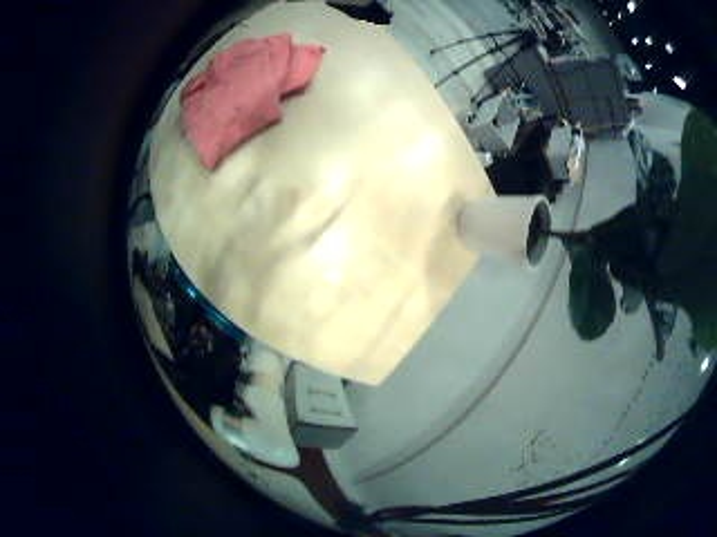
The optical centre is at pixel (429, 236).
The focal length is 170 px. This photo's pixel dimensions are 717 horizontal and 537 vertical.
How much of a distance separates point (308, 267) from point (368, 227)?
15.2 centimetres

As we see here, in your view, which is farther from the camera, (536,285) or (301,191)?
(536,285)

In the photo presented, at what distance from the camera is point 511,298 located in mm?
802

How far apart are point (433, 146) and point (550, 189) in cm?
99.9

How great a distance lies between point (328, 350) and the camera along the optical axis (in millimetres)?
325

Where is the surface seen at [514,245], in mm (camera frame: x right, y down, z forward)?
(183, 19, 342)

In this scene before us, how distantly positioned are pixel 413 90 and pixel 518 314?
3.217 ft

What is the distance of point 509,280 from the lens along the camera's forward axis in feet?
2.864

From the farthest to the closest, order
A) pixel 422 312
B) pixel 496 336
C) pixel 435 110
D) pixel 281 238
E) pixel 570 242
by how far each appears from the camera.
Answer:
pixel 496 336
pixel 422 312
pixel 435 110
pixel 570 242
pixel 281 238

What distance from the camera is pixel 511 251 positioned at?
0.351 meters

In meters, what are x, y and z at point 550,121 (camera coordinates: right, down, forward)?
(1.055, -1.007, 1.083)

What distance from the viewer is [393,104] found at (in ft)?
1.062

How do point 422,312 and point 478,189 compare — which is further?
point 478,189

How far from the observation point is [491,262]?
3.351 ft

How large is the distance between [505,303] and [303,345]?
34.46 inches

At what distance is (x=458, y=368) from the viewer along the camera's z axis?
0.712m

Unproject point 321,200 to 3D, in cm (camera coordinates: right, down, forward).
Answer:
(-21.0, -7.0, 28.7)

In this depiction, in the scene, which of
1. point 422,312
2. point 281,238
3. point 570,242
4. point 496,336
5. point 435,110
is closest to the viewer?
point 281,238

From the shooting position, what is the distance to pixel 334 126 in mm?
270

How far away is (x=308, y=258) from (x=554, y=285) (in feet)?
3.218

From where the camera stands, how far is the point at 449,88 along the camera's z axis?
127.9 centimetres

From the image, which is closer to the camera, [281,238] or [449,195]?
[281,238]

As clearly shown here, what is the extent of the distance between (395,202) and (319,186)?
0.165 m
